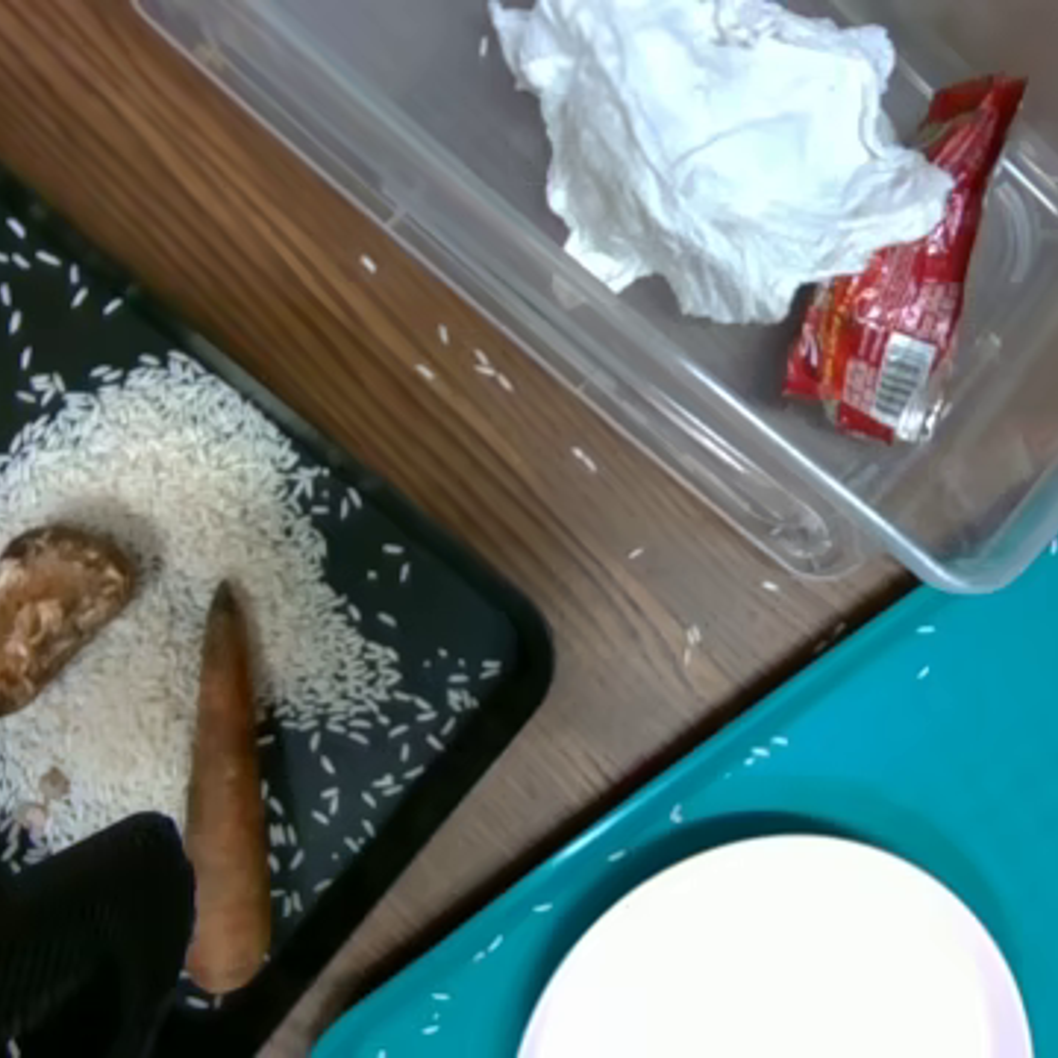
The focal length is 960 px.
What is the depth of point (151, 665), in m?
0.306
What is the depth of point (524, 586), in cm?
33.3
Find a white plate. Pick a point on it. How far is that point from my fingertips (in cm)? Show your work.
Where the fingertips would meet: pixel (641, 870), depth ≈ 9.5 cm
White plate: pixel (794, 950), depth ≈ 34.0 cm
Ahead = object depth - fingertip depth = 34.0 - 9.5 = 24.5 cm
Right of the fingertips ≈ 5.2 cm
Down from the fingertips ≈ 11.6 cm
Distance = √(ahead² + right² + down²) = √(24.5² + 5.2² + 11.6²) = 27.6 cm
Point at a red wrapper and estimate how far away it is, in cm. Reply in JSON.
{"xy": [871, 348], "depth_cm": 33.4}
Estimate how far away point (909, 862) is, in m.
0.355
